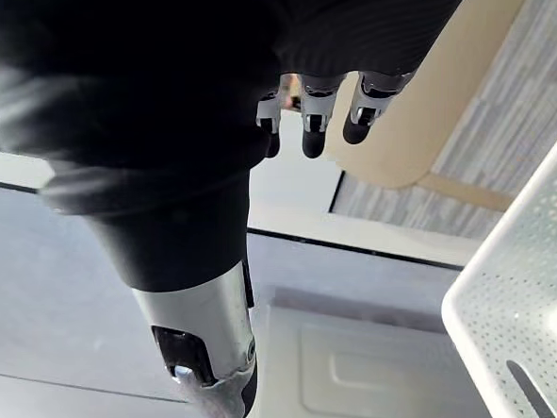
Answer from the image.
(1) Compute the depth of the point at 277,395 in camera coordinates. I need it in inches.
Solution: 14
(2) How far is the point at 243,324 from me, looking through this camera (inches)?
Solution: 3
(3) Which of these is closer to the viewer: the point at 170,323 or the point at 389,87?
Solution: point at 170,323
(4) Please compute the straight-line distance between the point at 389,87 and the point at 159,309. I need it in inches.
Solution: 5
